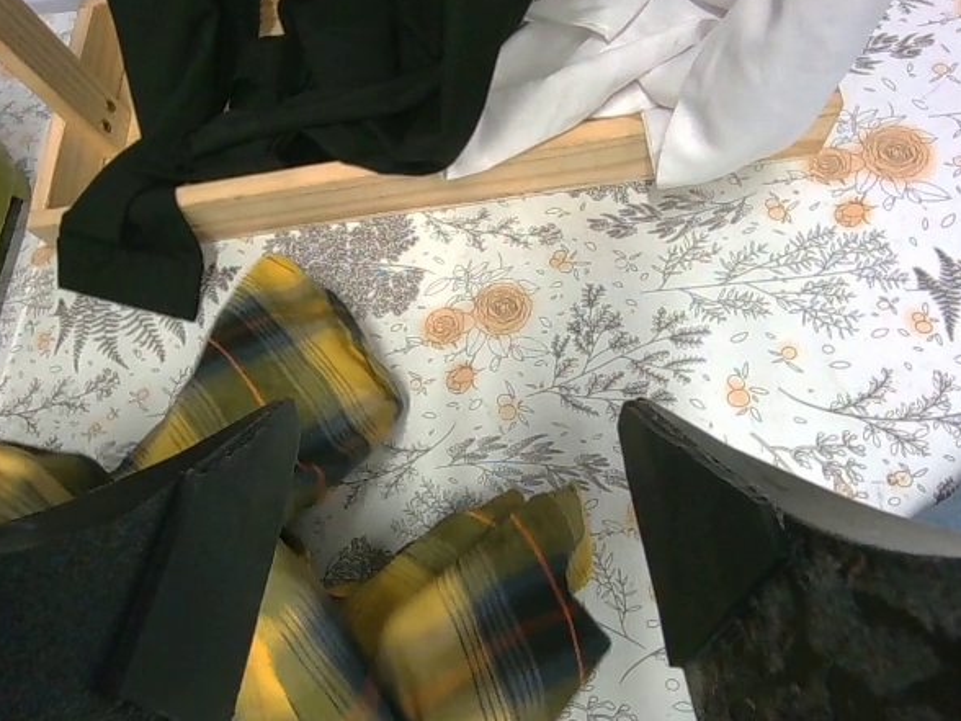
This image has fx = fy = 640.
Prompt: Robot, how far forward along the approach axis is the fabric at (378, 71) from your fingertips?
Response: Approx. 38.3 cm.

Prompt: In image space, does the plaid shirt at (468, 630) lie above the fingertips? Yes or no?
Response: No.

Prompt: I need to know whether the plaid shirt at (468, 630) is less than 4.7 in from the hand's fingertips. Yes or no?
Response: No.

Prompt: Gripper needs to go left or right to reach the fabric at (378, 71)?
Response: left

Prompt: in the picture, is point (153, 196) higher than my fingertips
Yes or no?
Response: Yes.

